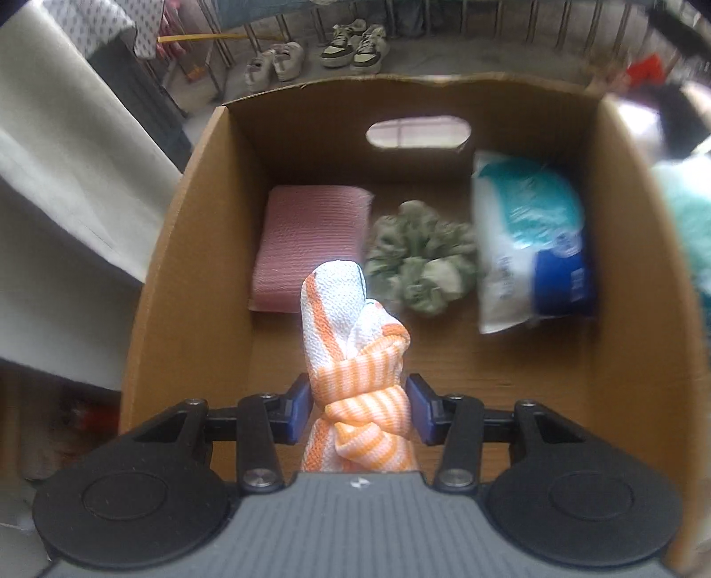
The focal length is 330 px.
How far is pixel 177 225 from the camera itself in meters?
0.160

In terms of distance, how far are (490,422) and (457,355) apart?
140 millimetres

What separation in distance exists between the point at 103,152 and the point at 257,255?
0.511 metres

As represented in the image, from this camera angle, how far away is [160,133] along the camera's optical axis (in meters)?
0.746

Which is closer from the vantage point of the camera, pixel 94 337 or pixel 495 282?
pixel 495 282

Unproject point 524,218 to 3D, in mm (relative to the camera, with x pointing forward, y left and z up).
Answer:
(189, -105, 54)

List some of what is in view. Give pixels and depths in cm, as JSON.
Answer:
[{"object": "knotted orange-striped waffle towel", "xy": [356, 351], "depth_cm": 12.1}, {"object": "cardboard box", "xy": [178, 249], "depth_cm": 16.1}, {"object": "blue-and-white packet", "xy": [529, 240], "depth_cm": 18.3}]

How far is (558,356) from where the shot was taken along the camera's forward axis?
208mm

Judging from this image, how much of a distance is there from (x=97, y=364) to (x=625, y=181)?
83.5cm

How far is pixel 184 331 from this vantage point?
0.547 ft

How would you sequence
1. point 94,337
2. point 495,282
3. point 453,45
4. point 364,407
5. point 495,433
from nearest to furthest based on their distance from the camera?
point 495,433 < point 364,407 < point 495,282 < point 94,337 < point 453,45

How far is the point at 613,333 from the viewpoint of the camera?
175 millimetres

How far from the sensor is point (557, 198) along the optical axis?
18.7cm

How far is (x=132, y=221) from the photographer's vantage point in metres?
0.536

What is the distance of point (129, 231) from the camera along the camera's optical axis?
52.0cm

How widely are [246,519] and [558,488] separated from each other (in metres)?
0.061

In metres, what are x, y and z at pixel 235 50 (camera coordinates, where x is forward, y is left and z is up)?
(1.104, 0.560, 1.143)

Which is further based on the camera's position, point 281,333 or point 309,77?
point 309,77
